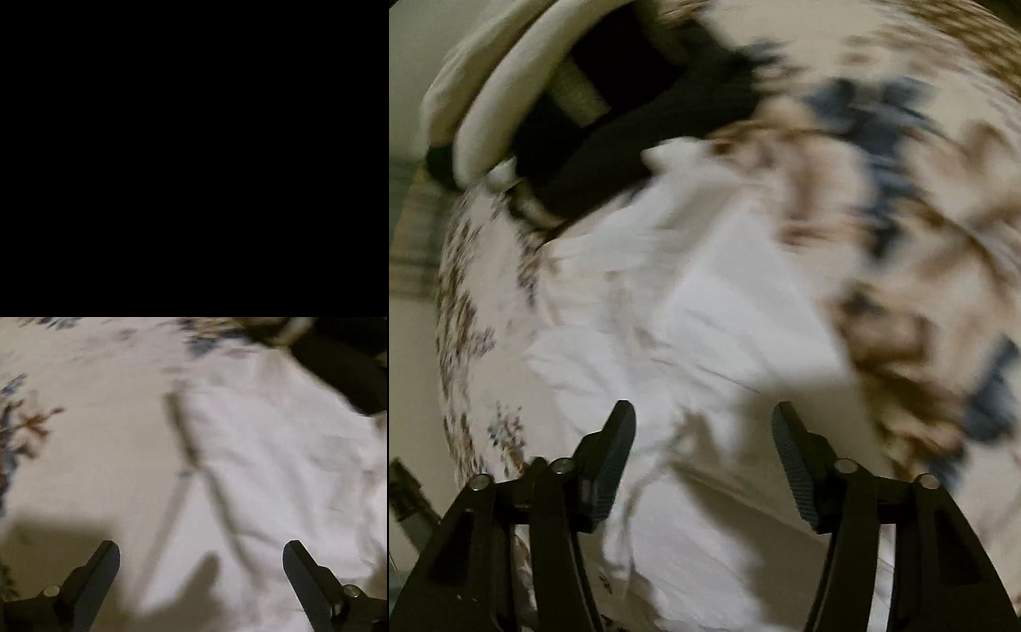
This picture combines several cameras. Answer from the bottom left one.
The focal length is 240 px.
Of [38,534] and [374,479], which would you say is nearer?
[38,534]

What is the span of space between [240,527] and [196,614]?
0.251ft

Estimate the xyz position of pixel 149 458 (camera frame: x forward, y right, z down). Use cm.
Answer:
(19.1, -3.6, -1.3)

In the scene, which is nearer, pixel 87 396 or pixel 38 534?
pixel 38 534

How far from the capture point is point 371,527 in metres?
0.185

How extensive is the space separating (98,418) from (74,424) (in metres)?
0.023

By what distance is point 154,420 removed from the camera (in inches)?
8.01

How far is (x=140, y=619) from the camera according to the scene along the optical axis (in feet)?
0.482

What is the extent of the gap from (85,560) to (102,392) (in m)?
0.155

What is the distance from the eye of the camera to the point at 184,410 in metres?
0.210

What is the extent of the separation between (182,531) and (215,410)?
0.114m

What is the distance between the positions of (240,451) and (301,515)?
78 millimetres

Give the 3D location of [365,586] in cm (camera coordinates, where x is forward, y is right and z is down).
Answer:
(16.3, 16.8, 11.0)

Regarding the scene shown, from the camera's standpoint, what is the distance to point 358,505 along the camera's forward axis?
0.193 meters

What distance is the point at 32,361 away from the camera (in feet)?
0.702

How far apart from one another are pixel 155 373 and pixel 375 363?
27.7 centimetres

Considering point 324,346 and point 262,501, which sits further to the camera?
point 324,346

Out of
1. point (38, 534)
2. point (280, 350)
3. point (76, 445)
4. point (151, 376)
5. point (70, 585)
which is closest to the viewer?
point (70, 585)

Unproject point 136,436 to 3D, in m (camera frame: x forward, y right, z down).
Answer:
(0.196, -0.049, -0.033)

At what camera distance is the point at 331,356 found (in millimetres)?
228

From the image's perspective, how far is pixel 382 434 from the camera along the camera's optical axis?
0.229 m

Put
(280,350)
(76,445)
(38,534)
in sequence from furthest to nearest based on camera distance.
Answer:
(280,350)
(76,445)
(38,534)

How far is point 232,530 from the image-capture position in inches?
6.94
